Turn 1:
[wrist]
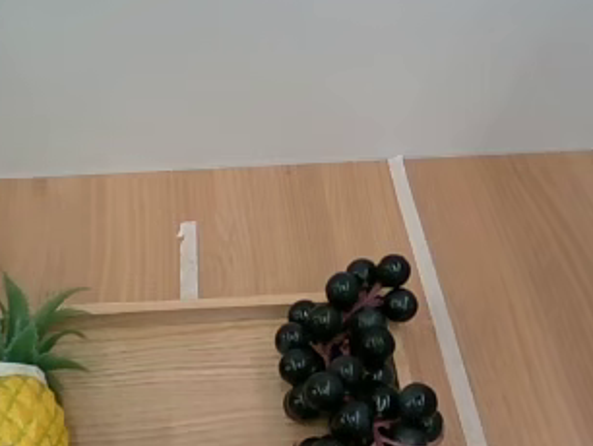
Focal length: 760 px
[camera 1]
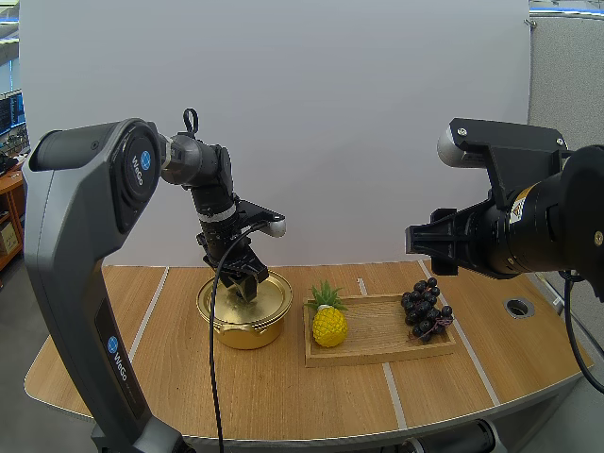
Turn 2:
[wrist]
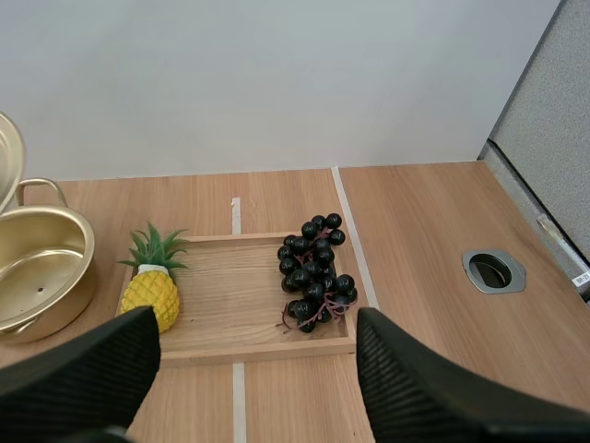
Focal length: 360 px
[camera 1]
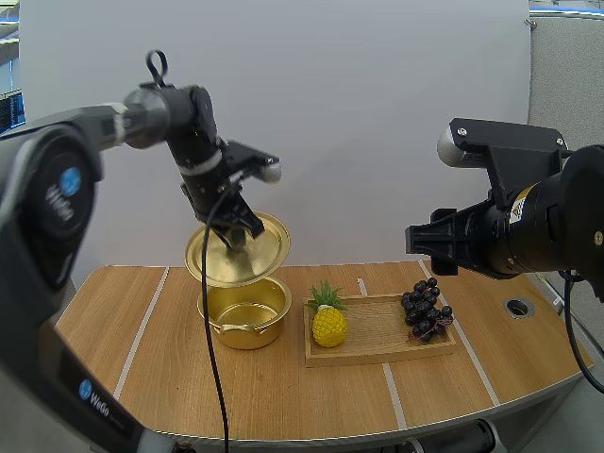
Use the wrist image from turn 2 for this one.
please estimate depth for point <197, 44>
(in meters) 0.429
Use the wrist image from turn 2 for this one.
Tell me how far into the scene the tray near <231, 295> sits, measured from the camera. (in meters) 0.430
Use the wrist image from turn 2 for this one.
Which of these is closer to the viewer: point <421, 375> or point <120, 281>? point <421, 375>
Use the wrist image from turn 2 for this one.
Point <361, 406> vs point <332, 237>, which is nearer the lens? point <361, 406>
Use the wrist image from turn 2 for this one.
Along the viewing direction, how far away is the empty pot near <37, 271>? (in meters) 0.442
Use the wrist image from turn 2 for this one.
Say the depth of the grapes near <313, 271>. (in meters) 0.401
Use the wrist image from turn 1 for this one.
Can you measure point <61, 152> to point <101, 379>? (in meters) 0.199
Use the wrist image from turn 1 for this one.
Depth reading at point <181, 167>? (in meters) 0.591
